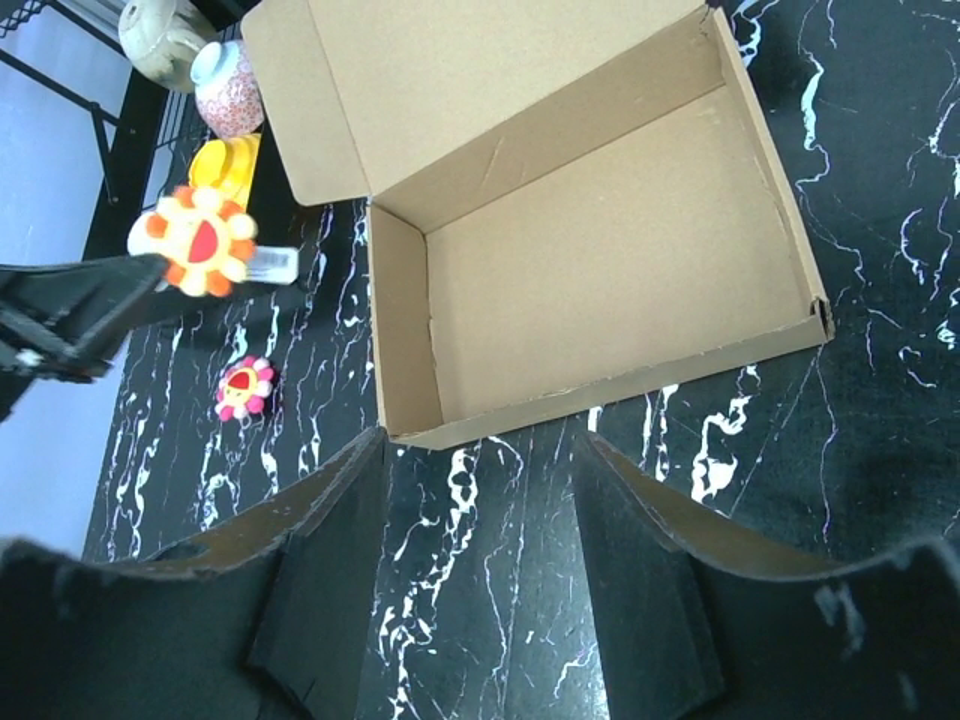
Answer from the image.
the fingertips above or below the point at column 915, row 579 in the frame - above
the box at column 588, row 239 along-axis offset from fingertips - 241 mm
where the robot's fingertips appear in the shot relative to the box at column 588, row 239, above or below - below
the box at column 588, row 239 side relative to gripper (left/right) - right
